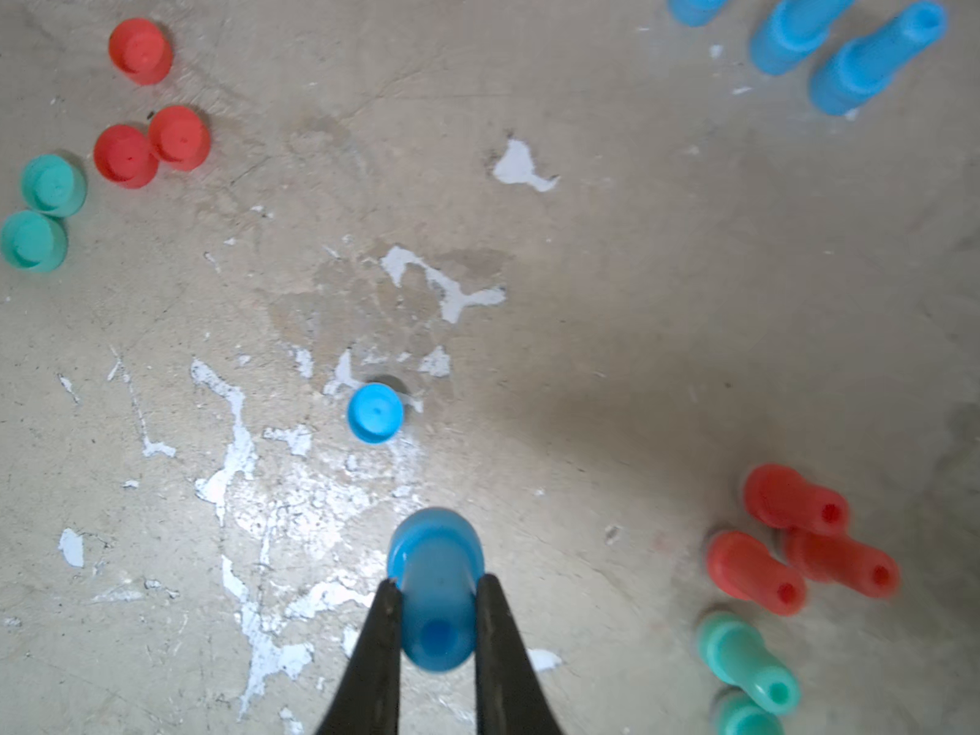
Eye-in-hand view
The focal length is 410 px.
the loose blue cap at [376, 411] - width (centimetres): 2.7
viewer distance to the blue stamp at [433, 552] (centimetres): 9.9
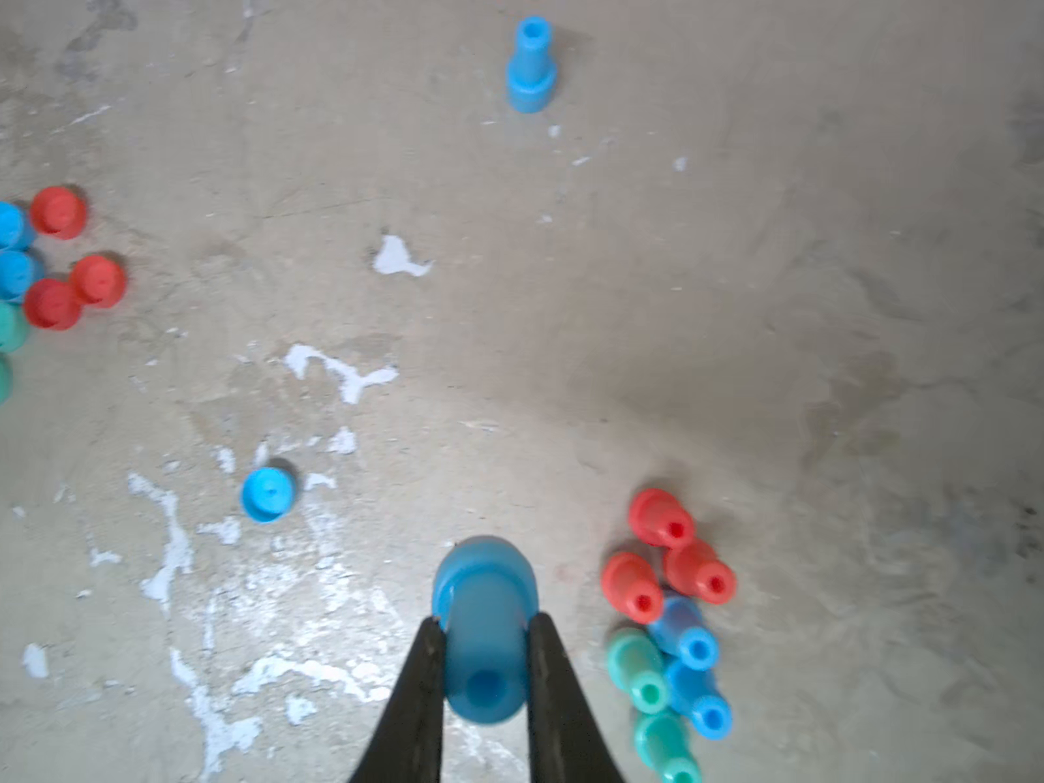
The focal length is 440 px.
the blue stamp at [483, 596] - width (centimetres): 1.7
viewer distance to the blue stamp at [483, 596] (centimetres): 9.2
